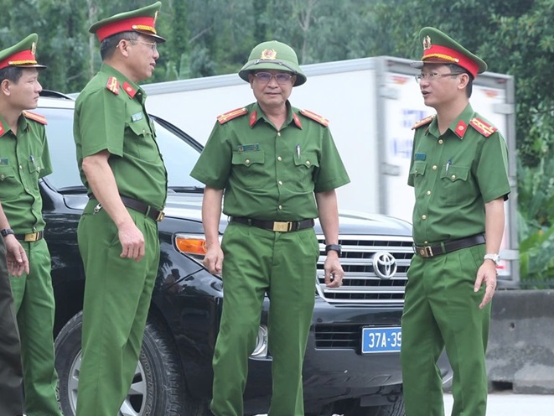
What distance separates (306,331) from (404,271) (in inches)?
41.2

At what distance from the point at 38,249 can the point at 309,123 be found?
146 cm

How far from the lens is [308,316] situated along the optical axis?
6.68 metres

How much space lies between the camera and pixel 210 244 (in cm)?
654

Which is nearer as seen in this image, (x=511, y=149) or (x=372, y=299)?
(x=372, y=299)

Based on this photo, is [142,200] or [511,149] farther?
[511,149]

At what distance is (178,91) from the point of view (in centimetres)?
1352

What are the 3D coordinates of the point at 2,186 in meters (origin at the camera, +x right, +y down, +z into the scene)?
(-1.34, -0.10, 6.91)

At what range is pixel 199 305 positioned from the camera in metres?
6.90

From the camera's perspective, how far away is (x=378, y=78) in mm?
12237

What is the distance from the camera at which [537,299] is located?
511 inches

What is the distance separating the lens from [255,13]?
47.2 m

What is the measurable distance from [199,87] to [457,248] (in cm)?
702

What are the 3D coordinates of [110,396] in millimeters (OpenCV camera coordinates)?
(-721, 813, 6114)

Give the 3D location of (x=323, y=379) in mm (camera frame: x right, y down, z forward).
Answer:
(230, 857, 7116)

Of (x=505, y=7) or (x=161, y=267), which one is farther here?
(x=505, y=7)

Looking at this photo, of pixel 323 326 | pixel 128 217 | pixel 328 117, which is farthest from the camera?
pixel 328 117

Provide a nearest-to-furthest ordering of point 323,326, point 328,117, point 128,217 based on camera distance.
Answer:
point 128,217 < point 323,326 < point 328,117

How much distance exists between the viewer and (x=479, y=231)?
6.60 m

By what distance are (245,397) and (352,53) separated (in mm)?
38937

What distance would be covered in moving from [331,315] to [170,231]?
0.92 m

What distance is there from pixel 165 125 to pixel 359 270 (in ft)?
5.77

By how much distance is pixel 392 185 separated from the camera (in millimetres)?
12263
